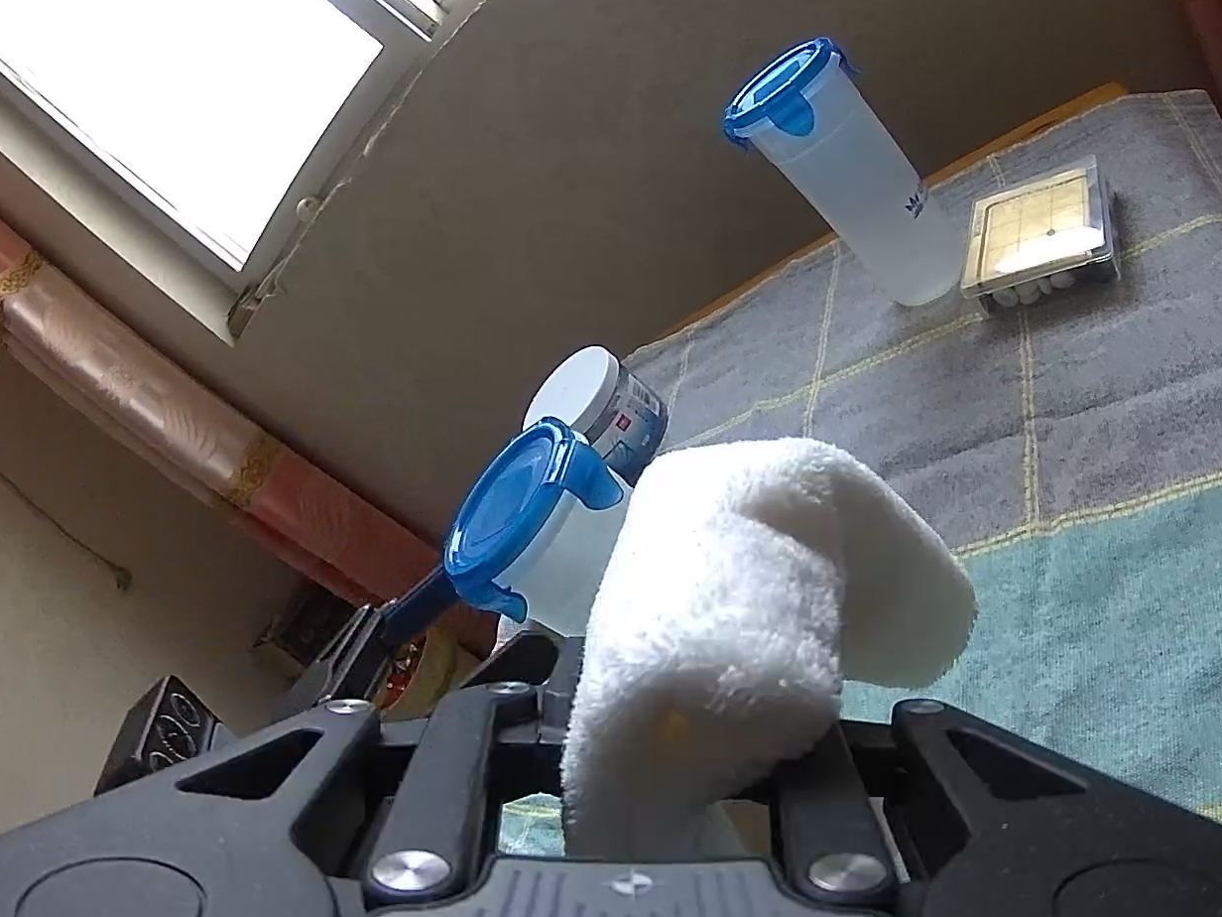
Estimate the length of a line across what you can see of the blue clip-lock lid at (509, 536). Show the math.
Actual size ≈ 7.5 cm
Edges: (462, 597), (586, 441)
Size in the image = √((586 - 462)² + (597 - 441)²) = 199 px
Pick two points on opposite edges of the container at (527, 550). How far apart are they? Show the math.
Actual size ≈ 7.4 cm
Edges: (504, 615), (570, 427)
Size in the image = √((570 - 504)² + (615 - 427)²) = 199 px
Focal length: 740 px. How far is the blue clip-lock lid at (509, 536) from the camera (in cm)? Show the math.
Depth = focal length · actual size / size in the image = 740 · 7.5 / 199 = 27.9 cm
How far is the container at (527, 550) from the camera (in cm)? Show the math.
Depth = focal length · actual size / size in the image = 740 · 7.4 / 199 = 27.5 cm
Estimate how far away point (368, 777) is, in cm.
8.2
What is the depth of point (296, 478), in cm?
141.7
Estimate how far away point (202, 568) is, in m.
1.640
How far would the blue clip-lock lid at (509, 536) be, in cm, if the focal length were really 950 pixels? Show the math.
Depth = focal length · actual size / size in the image = 950 · 7.5 / 199 = 35.8 cm
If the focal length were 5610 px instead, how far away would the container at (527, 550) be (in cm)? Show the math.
Depth = focal length · actual size / size in the image = 5610 · 7.4 / 199 = 208.6 cm
